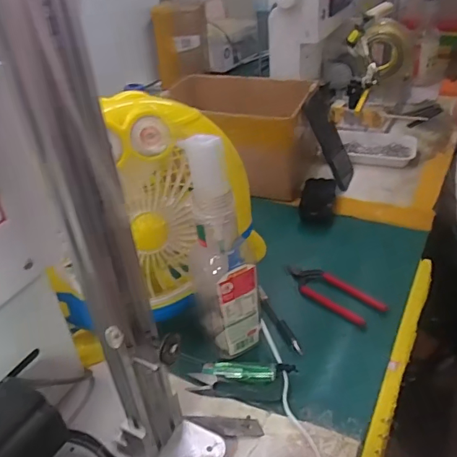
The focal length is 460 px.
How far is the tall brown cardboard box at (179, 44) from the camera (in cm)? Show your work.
Opposite edges: (160, 3), (172, 85)
Real size parallel to the image plane ~ 23.6 cm
Size in pixels = sqrt((172 - 160)**2 + (85 - 3)**2) = 83 px
Depth = focal length * real size / size in pixels = 460 * 23.6 / 83 = 130.8 cm
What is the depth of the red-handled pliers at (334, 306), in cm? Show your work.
Opposite edges: (287, 268), (388, 309)
Real size parallel to the image plane ~ 13.6 cm
Size in pixels = sqrt((388 - 287)**2 + (309 - 268)**2) = 109 px
Depth = focal length * real size / size in pixels = 460 * 13.6 / 109 = 57.4 cm
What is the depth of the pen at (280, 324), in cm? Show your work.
Opposite edges: (258, 293), (301, 355)
Real size parallel to the image plane ~ 9.0 cm
Size in pixels = sqrt((301 - 258)**2 + (355 - 293)**2) = 75 px
Depth = focal length * real size / size in pixels = 460 * 9.0 / 75 = 55.2 cm
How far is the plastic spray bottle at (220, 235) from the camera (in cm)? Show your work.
Opposite edges: (196, 134), (242, 353)
Real size parallel to the image plane ~ 22.3 cm
Size in pixels = sqrt((242 - 196)**2 + (353 - 134)**2) = 224 px
Depth = focal length * real size / size in pixels = 460 * 22.3 / 224 = 45.8 cm
